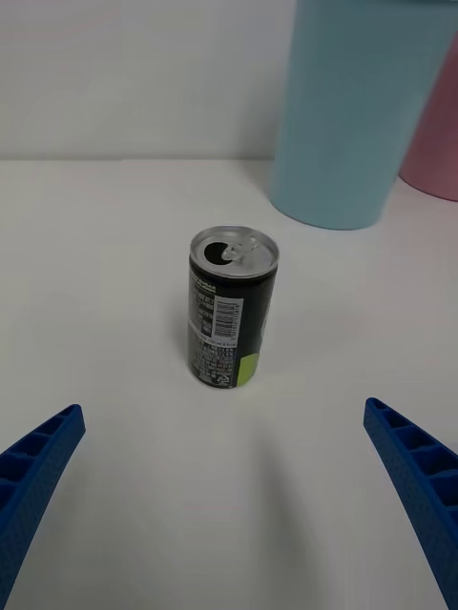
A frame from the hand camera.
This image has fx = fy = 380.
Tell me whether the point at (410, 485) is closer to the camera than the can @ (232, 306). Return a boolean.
True
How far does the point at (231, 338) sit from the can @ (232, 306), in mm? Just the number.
27
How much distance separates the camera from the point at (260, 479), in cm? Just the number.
22.3
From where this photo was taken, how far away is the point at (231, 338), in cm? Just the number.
23.2
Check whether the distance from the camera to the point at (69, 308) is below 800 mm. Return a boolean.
True
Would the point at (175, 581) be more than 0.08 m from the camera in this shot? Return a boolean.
True
